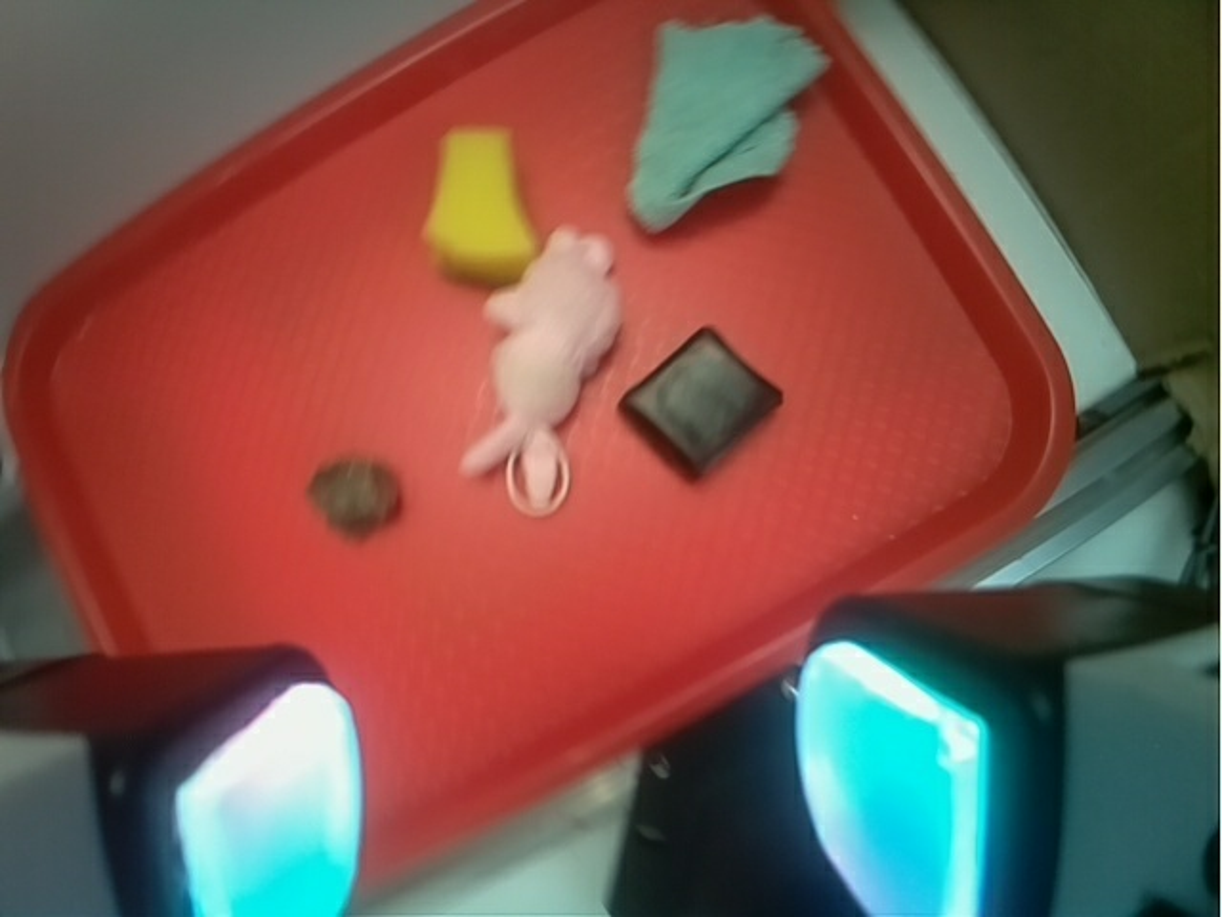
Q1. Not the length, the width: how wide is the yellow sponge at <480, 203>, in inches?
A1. 1.5 inches

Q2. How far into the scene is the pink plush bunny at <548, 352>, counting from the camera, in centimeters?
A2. 23.8 centimeters

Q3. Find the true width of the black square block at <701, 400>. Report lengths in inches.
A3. 1.8 inches

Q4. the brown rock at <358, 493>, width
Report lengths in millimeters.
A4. 32 millimeters

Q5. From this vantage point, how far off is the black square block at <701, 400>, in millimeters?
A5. 237 millimeters

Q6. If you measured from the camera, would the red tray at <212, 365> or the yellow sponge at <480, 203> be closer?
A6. the yellow sponge

